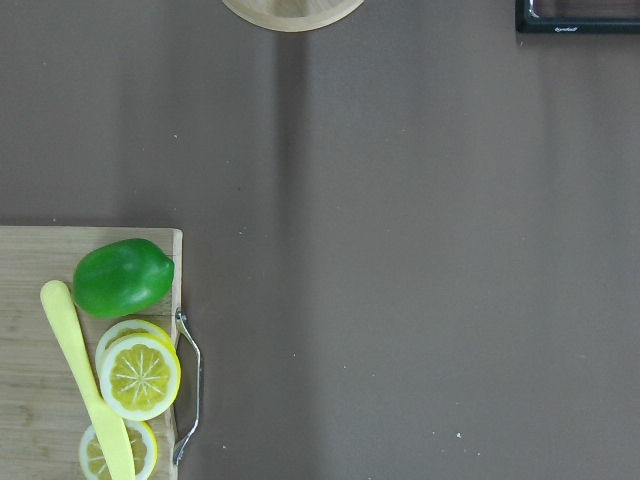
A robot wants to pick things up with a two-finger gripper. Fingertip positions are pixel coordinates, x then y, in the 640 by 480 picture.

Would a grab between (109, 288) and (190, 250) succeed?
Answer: No

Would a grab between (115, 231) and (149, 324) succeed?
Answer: Yes

